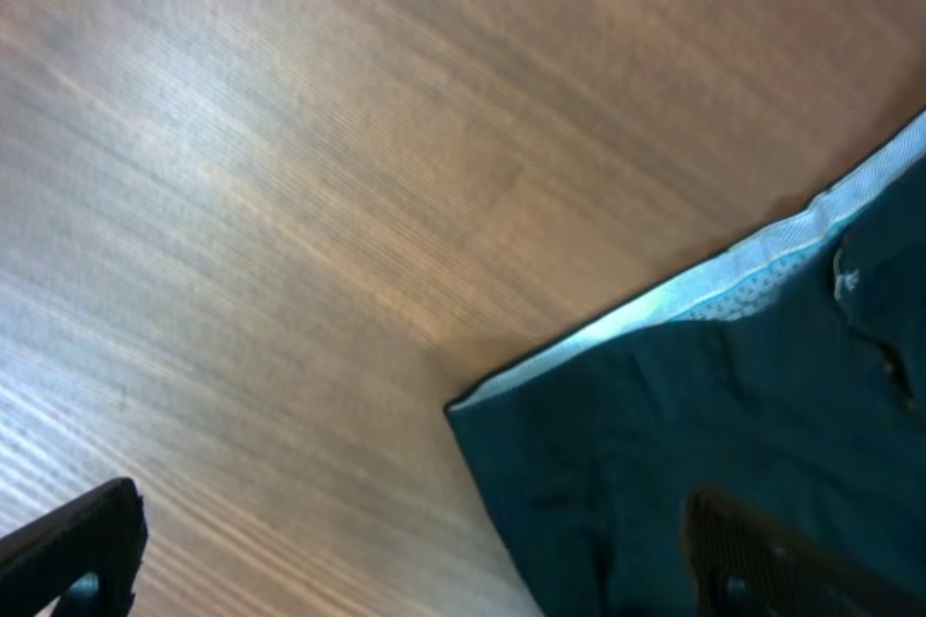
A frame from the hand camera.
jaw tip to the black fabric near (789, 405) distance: 12.1 inches.
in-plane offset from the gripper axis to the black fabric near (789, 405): 8.4 inches to the right and 4.5 inches down.
